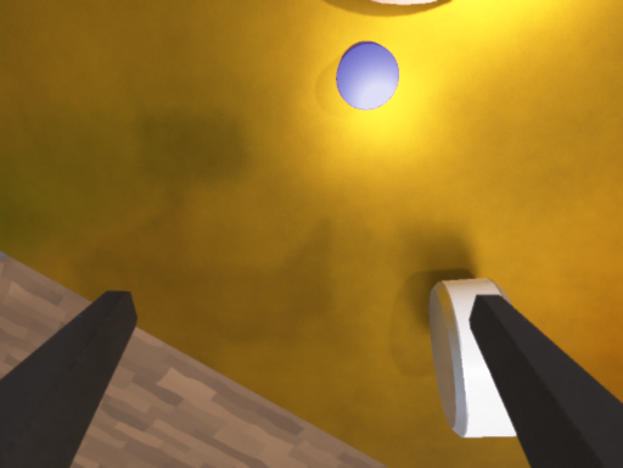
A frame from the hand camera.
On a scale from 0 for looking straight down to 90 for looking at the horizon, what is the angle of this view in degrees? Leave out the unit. 28
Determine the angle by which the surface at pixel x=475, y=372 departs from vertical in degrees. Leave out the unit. 56
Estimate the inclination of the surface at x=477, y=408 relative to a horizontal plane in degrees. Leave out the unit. 8
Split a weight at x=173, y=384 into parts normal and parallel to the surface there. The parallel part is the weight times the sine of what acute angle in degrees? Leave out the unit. 0
